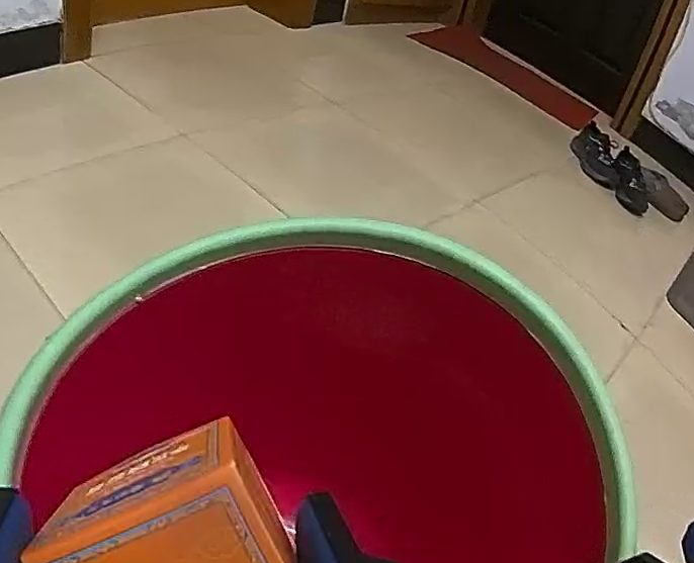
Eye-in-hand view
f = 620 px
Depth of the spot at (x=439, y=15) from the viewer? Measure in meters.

2.68m.

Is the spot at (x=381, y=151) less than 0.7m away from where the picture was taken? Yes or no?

No.

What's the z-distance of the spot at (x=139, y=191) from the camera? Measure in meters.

1.15m.

